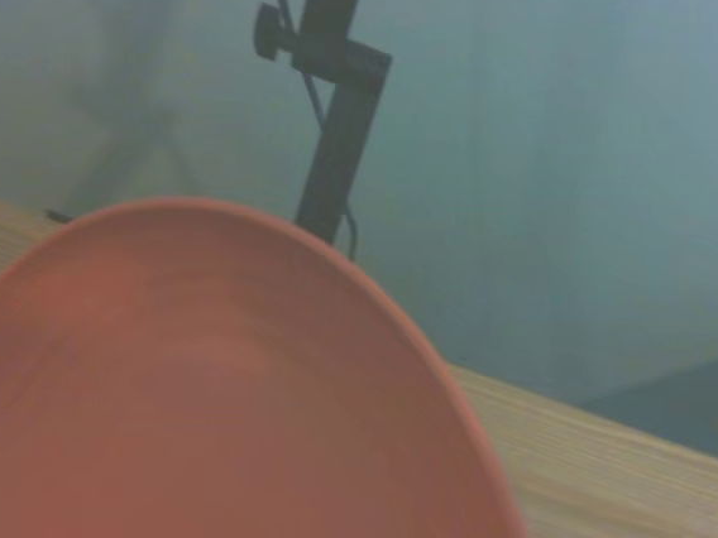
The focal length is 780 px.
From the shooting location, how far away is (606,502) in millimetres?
377

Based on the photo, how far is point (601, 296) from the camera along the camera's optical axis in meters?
0.792

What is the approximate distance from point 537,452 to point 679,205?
0.371 meters

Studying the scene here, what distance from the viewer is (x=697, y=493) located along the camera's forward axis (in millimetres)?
389

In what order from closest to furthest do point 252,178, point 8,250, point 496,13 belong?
point 8,250 < point 496,13 < point 252,178

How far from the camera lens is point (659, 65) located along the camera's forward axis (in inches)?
22.96

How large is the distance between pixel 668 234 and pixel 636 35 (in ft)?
0.657

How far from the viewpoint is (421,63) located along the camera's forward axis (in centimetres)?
64.4

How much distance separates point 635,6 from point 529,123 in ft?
0.407

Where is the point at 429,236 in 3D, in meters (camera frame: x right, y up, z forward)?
(0.072, 0.033, 0.801)

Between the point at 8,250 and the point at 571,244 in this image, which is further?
the point at 571,244

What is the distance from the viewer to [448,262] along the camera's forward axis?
32.41 inches

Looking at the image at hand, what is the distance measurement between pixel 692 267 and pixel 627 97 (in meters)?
0.199

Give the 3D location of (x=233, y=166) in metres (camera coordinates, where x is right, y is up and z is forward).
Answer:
(-0.132, 0.109, 0.820)

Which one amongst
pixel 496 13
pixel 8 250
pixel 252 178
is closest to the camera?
pixel 8 250

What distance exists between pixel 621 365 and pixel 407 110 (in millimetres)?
406

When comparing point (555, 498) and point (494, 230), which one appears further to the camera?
point (494, 230)

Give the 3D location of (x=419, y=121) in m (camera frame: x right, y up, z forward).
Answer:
(0.052, 0.129, 0.681)

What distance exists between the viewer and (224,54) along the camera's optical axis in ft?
2.312

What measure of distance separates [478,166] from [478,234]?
0.094m

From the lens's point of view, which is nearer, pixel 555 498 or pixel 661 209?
pixel 555 498

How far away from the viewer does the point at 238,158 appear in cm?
80.8

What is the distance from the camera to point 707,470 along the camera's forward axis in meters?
0.396
